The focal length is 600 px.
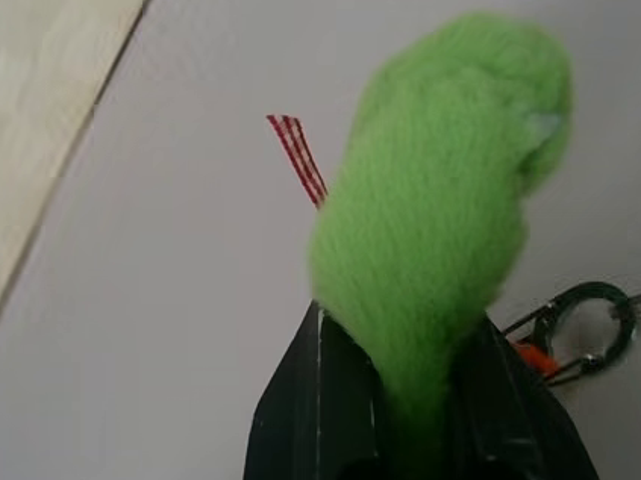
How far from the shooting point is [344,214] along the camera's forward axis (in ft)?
0.230

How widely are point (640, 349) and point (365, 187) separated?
0.193 feet

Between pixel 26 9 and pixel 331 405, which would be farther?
pixel 26 9

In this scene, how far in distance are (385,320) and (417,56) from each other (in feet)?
0.118

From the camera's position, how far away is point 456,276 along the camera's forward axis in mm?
66

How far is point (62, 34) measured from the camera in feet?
0.929

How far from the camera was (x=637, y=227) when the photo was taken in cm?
9.9

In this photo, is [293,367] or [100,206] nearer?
[293,367]

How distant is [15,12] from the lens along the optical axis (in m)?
0.271

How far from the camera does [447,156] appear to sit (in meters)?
0.066

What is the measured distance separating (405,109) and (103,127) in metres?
0.278

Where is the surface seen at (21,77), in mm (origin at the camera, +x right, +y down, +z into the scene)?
(-140, -76, 283)

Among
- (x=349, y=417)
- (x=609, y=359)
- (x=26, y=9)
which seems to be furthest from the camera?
(x=26, y=9)

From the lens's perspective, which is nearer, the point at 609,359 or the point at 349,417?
the point at 349,417

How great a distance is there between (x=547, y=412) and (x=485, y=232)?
0.021m

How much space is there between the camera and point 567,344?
4.09 inches

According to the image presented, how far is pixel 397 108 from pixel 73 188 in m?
0.282

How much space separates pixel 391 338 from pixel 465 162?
0.021 metres

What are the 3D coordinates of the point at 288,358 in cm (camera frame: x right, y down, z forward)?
(-0.4, 1.4, 7.0)

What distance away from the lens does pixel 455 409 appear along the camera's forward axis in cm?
6.4

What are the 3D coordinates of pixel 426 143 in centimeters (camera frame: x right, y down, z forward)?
(1.2, -1.1, 6.7)

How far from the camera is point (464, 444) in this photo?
0.061 meters

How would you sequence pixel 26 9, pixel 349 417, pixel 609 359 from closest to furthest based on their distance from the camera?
pixel 349 417
pixel 609 359
pixel 26 9
